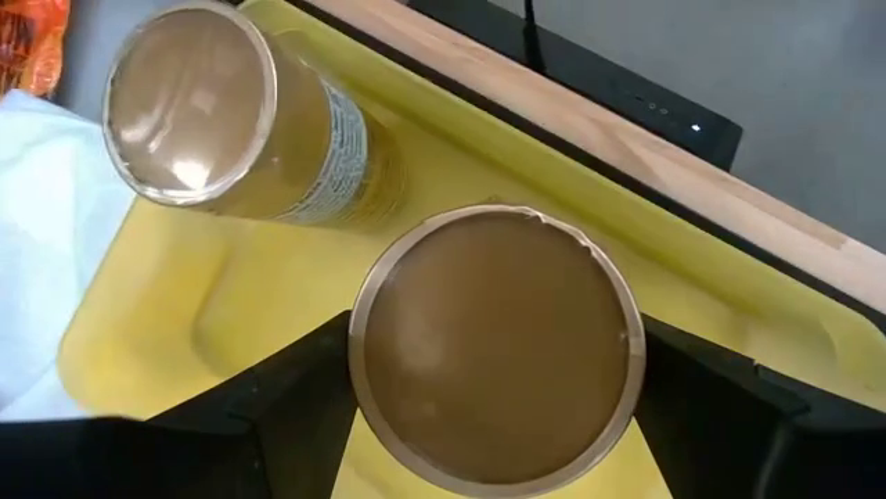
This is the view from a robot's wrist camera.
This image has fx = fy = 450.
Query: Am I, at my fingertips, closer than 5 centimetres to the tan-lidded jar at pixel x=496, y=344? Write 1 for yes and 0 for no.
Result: 1
